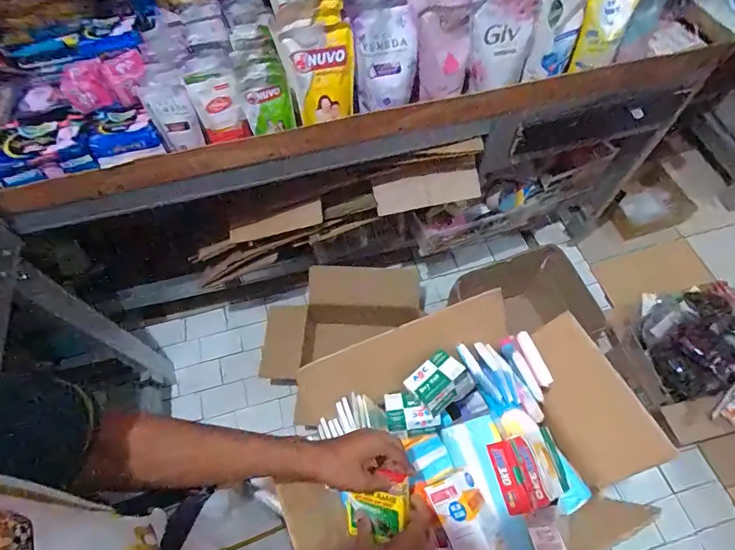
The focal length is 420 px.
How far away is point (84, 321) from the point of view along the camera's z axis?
0.982 metres

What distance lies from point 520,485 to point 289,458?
312 millimetres

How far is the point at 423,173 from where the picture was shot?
41.07 inches

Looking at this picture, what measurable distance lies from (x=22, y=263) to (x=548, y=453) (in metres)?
1.030

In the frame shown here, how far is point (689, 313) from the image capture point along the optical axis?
1149 millimetres

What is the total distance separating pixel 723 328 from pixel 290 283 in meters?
1.296

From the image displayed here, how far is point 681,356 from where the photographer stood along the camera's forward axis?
3.642 ft

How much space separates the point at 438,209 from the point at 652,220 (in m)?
0.998

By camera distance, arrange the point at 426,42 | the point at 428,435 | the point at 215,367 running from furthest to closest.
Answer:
the point at 215,367 → the point at 426,42 → the point at 428,435

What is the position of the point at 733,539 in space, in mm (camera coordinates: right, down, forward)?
(975, 707, 1112)

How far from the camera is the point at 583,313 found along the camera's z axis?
1.292 meters

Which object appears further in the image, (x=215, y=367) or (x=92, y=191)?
(x=215, y=367)

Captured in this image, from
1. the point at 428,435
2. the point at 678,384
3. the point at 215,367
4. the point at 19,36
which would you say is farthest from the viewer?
the point at 215,367

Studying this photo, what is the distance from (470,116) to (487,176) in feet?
1.103

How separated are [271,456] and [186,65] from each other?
71.0 centimetres

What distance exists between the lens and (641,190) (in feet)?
5.400

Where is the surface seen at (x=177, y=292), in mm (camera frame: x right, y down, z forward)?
(-616, 57, 1357)

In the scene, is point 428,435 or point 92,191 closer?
point 428,435

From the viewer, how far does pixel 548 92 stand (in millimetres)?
917

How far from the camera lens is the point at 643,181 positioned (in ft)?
5.362

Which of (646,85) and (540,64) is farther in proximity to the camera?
(646,85)

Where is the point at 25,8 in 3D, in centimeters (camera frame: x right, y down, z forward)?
(-70.1, -54.7, 85.5)

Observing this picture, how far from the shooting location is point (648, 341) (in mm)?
1189
